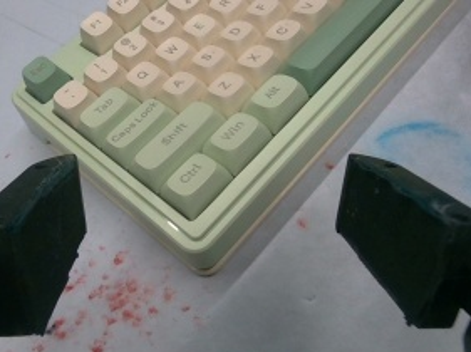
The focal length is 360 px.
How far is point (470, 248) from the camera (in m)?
0.07
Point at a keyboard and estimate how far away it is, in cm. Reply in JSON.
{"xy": [198, 94], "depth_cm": 15.5}
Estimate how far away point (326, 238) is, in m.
0.14
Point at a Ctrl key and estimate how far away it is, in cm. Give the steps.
Position in the image: (201, 178)
Opposite edges: (174, 206), (215, 162)
Span in pixels = sqrt((215 - 174)^2 + (206 - 162)^2) = 60 px
Actual span: about 2.2 cm
Distance from the camera = focal length * actual span / span in pixels = 360 * 2.2 / 60 = 13.2 cm
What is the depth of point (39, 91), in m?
0.17
